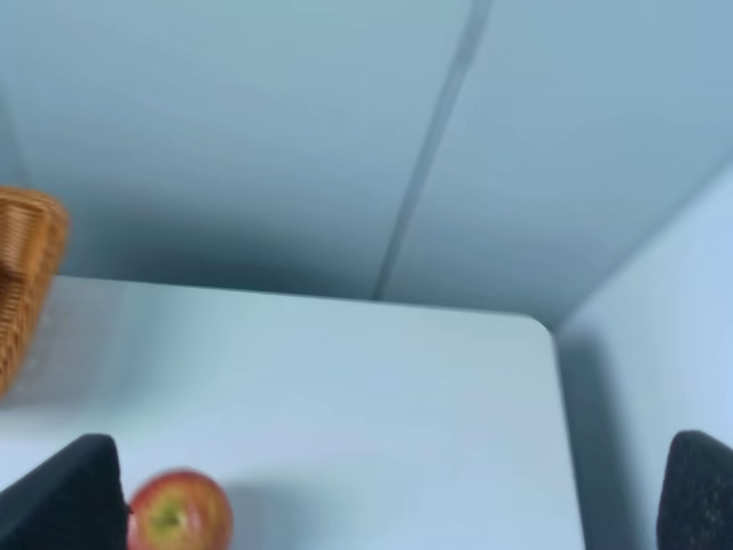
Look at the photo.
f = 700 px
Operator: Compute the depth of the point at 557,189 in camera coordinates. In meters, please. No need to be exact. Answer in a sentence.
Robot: In camera coordinates, the point at 557,189 has a depth of 0.64 m.
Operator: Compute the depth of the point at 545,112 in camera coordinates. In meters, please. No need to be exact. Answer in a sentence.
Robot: The camera sees the point at 545,112 at a depth of 0.56 m.
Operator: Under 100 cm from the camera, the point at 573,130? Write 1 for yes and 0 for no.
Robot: 1
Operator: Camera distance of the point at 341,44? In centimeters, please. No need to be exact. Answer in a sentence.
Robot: Relative to the camera, the point at 341,44 sits at a depth of 51 cm.
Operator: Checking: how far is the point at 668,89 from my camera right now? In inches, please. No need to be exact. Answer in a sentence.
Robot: From where the picture was taken, the point at 668,89 is about 21 in away.
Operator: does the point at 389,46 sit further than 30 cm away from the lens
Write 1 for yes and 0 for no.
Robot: 1
